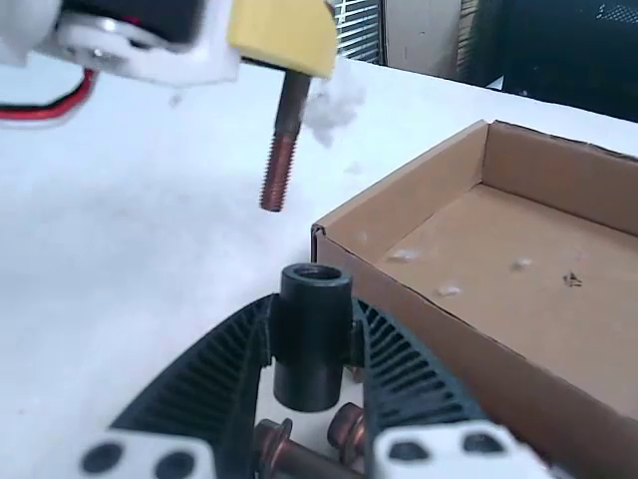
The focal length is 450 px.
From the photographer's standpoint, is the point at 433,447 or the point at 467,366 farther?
the point at 467,366

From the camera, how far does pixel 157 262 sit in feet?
0.732

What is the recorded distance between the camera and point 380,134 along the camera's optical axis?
1.099 feet

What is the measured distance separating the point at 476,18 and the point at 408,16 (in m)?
0.382

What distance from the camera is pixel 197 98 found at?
38.2 cm

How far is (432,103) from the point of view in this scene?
0.381m

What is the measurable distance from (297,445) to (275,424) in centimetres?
1.2

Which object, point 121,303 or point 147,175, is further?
point 147,175

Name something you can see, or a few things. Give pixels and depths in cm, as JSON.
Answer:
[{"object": "upright black sleeve", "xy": [314, 339], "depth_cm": 11.6}]

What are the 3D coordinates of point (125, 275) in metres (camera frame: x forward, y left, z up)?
(0.216, 0.097, -0.017)

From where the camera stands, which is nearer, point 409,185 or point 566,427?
point 566,427

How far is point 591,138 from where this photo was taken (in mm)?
335

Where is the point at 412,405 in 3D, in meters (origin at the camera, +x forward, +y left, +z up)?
(0.086, -0.016, -0.032)

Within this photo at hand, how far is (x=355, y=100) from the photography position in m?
0.383

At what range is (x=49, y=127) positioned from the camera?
13.17 inches

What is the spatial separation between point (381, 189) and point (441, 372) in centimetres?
12.4

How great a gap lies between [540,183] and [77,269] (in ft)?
0.822

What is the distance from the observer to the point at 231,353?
10.1cm
